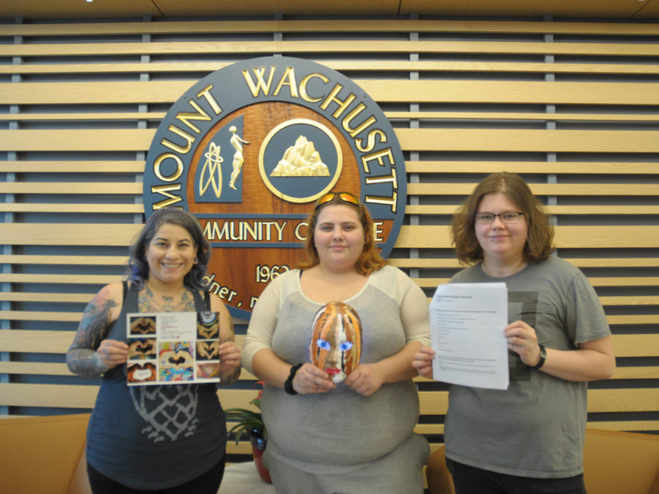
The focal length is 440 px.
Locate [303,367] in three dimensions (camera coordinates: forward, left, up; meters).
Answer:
(1.58, 0.09, -0.43)

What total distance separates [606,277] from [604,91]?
50.2 inches

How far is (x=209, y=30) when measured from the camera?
3.03m

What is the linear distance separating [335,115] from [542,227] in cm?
168

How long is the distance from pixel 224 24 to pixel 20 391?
2860mm

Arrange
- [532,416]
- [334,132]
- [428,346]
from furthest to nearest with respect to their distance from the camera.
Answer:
[334,132], [428,346], [532,416]

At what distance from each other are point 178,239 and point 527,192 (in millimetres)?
1323

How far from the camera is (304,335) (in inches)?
67.1

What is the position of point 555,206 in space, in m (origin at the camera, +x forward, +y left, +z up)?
(2.92, -1.52, 0.27)

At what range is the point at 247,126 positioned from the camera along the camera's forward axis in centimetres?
291

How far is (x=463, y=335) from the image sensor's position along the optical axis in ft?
4.99

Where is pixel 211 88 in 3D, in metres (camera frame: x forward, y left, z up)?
(2.91, 0.78, 1.04)

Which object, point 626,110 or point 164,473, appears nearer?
point 164,473

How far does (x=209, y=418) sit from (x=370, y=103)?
2108 mm

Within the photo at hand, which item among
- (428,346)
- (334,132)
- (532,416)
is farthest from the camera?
(334,132)

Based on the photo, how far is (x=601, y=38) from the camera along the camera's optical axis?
3023mm

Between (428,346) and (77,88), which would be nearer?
(428,346)

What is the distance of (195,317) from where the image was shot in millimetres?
1643

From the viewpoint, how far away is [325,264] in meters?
1.85

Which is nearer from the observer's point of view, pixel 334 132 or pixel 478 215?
pixel 478 215

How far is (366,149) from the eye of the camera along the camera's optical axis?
2846 millimetres

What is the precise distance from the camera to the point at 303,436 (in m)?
1.66

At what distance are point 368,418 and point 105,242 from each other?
7.37ft
